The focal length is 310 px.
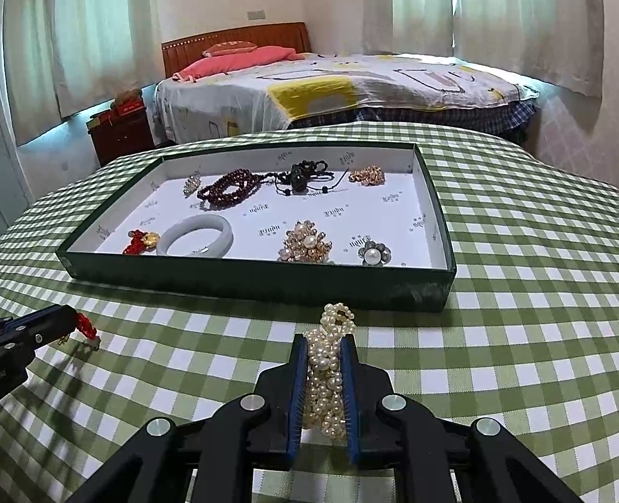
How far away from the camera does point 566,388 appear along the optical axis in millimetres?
113

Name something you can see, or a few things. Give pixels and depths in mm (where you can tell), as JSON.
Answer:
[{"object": "pearl bracelet", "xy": [327, 371]}, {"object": "round pearl brooch", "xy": [376, 253], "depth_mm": 199}]

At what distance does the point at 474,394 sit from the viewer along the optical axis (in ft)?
0.416

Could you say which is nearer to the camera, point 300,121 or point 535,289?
point 535,289

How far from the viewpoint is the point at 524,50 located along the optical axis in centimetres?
96.4

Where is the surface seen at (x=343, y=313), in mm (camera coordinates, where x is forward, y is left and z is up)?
(138, -15, -28)

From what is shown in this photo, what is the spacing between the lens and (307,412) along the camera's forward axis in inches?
4.09

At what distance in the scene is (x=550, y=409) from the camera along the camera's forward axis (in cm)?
10.7

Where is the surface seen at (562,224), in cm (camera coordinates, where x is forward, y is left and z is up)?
(23.5, -26.2, 3.3)

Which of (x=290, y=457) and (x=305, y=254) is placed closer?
(x=290, y=457)

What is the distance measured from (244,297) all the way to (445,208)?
0.198m

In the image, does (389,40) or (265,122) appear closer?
(265,122)

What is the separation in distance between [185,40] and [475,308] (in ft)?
9.035

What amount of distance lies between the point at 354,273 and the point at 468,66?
181.2cm

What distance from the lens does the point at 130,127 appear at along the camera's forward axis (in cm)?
178.5

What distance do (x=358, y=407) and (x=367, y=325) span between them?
4.02 inches

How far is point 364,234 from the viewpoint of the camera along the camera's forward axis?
0.240m

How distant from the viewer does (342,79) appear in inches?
25.42
